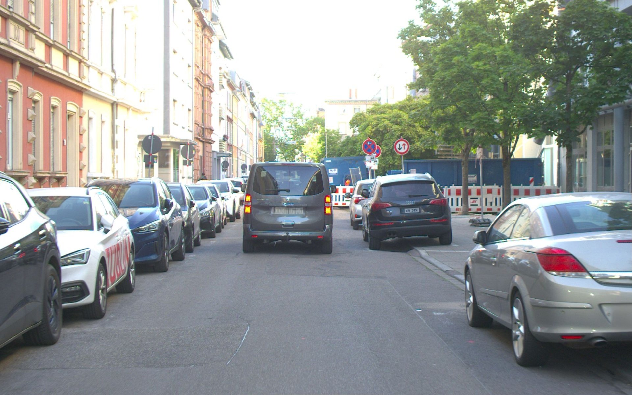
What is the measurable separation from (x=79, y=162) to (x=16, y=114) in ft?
28.9

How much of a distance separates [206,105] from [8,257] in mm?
64451

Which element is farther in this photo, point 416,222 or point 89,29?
point 89,29

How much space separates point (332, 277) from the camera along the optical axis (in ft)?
57.5

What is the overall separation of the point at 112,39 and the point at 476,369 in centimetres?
3203

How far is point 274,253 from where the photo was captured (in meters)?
22.7

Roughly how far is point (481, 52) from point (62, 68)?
1174 cm

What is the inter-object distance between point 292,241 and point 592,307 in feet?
46.0

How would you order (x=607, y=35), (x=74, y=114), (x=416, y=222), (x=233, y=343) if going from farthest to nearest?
(x=74, y=114), (x=416, y=222), (x=607, y=35), (x=233, y=343)

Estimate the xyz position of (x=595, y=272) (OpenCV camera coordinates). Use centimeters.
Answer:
(212, 59, 849)

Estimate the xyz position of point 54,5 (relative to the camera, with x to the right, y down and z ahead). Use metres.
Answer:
(-6.82, -4.91, 29.70)

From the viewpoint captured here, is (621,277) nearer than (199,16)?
Yes

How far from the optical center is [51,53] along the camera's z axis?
2908 cm

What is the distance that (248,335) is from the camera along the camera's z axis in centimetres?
1099

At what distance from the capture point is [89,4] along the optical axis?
1356 inches

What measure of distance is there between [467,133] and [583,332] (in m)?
26.4

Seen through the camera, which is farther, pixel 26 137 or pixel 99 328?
pixel 26 137

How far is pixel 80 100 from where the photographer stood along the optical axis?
1300 inches

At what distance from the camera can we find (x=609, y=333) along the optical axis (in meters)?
8.47

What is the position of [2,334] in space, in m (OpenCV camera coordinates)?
(-2.28, 1.03, 8.27)

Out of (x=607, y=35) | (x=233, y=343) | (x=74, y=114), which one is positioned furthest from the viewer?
(x=74, y=114)

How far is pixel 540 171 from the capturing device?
4262 cm

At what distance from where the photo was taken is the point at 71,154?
104 feet
